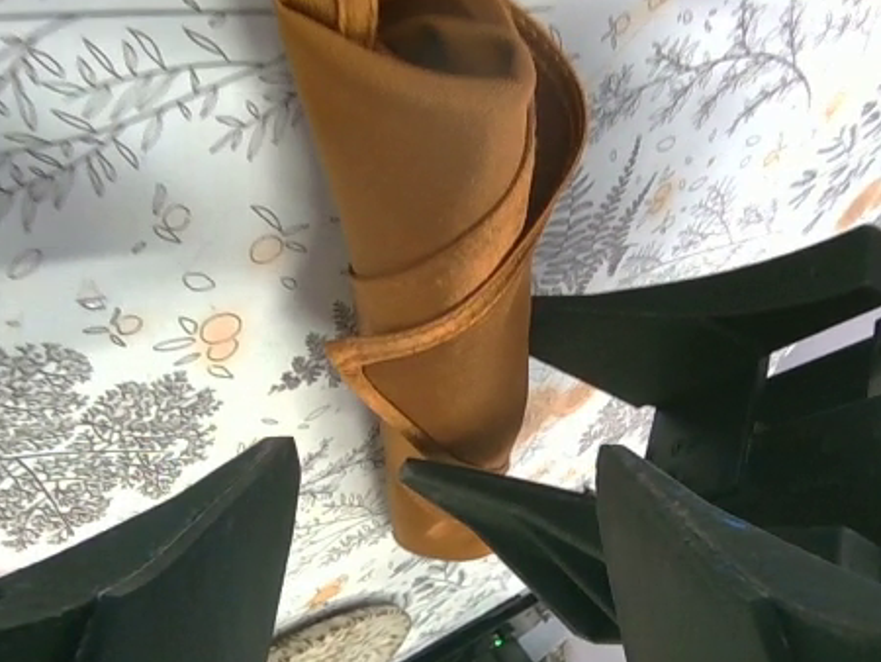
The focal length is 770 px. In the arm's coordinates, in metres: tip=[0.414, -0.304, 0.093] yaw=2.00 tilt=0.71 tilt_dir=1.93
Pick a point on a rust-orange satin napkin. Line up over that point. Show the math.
Rust-orange satin napkin: at (441, 98)
Spot straight below the gripper: (252, 260)
Offset right in the image: about 0.026 m
Offset up in the image: about 0.052 m
Image right, in the arm's axes = (cos(yaw), sin(yaw)) = (cos(2.00), sin(2.00)) = (-0.416, 0.909)
Image up, in the arm's axes = (-sin(yaw), cos(yaw)) = (-0.909, -0.416)
Move = offset right * image right + offset up * image up = 0.026 * (-0.416, 0.909) + 0.052 * (-0.909, -0.416) = (-0.058, 0.002) m
Target = tip + move = (0.414, -0.304) + (-0.058, 0.002) = (0.356, -0.302) m
Distance to move = sqrt((-0.058)^2 + 0.002^2) = 0.058 m
Already lined up (within 0.02 m)? 0.058 >= 0.02, so no
